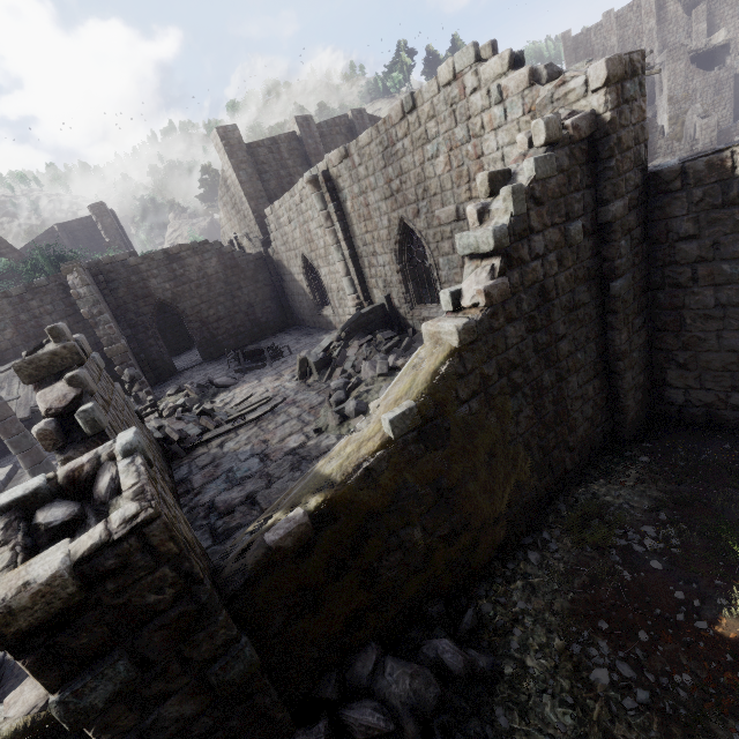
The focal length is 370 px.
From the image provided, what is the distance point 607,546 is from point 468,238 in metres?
5.81

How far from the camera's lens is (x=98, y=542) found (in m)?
3.12

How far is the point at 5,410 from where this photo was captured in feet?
33.8

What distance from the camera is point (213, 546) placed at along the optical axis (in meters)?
6.38

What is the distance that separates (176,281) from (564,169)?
20.2 meters

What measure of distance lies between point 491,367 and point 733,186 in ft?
17.7

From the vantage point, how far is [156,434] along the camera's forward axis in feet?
36.0

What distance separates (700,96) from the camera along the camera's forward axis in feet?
142

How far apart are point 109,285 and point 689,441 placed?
2401cm

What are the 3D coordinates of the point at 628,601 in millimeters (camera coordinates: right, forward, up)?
(3911, 5574, -3493)

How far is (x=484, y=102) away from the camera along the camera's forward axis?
26.4 ft

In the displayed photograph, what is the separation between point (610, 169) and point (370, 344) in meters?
8.10

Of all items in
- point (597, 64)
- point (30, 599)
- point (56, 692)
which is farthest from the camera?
point (597, 64)

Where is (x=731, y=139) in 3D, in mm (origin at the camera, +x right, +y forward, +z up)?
(36157, 36906, 23009)

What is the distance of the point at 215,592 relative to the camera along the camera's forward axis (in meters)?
3.85

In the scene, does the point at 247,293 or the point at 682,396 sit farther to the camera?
the point at 247,293

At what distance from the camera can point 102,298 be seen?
688 inches

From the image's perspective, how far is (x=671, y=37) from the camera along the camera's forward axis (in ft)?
159

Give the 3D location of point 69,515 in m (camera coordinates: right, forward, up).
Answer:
(-2.90, 3.57, -1.41)

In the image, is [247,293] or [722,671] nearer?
[722,671]

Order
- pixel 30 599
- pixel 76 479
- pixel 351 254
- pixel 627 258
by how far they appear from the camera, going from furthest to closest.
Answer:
pixel 351 254 → pixel 627 258 → pixel 76 479 → pixel 30 599

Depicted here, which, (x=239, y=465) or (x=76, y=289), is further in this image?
(x=76, y=289)

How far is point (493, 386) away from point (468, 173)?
5943 millimetres
